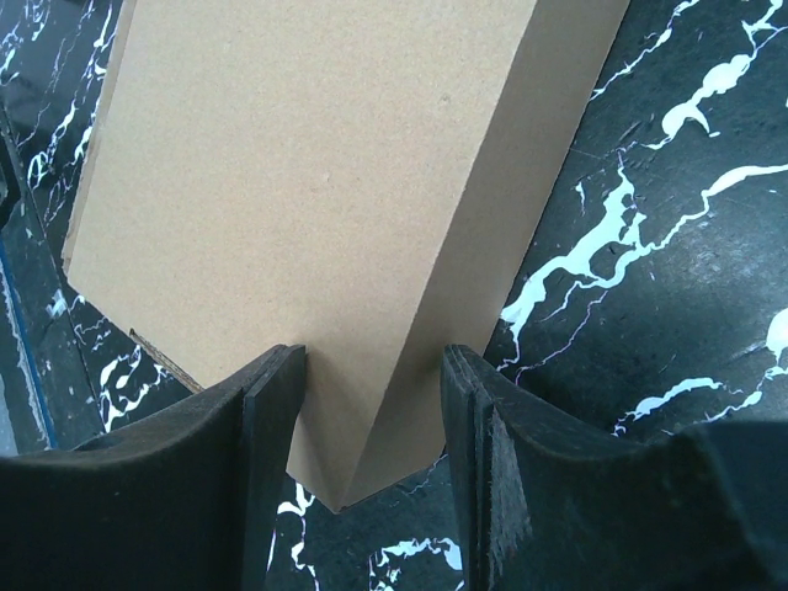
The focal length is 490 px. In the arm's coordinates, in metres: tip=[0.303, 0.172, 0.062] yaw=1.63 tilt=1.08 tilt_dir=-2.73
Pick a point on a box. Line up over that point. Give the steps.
Box: pixel (321, 175)
Spot straight below the gripper: (368, 354)
Gap right in the picture ≈ -0.006 m
Gap up in the picture ≈ 0.052 m
Picture right, in the arm's axes = (cos(yaw), sin(yaw)) = (cos(1.63), sin(1.63)) = (-0.059, 0.998)
Picture up, in the arm's axes = (-sin(yaw), cos(yaw)) = (-0.998, -0.059)
Move = gap right × picture right + gap up × picture up = -0.006 × (-0.059, 0.998) + 0.052 × (-0.998, -0.059) = (-0.052, -0.009) m
New position = tip + move = (0.303, 0.172) + (-0.052, -0.009) = (0.251, 0.163) m
Length of the move = √((-0.052)² + (-0.009)²) = 0.053 m
Lined up before the move (within 0.02 m)? 0.053 ≥ 0.02, so no
